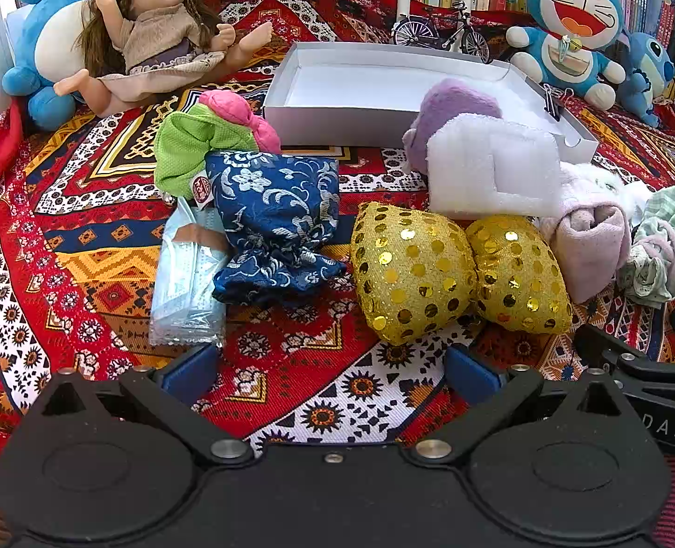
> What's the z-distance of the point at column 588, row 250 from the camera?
Looks like 0.150 m.
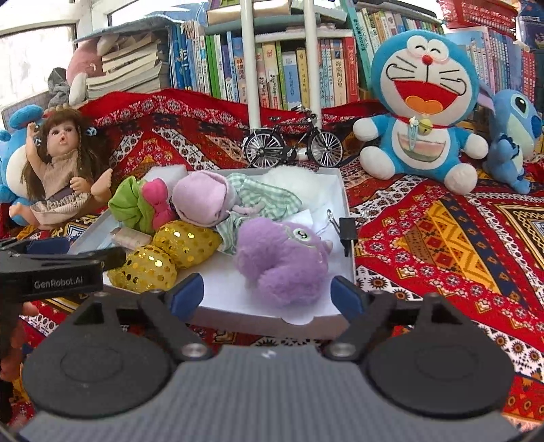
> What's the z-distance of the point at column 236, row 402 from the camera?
Looks like 0.039 m.
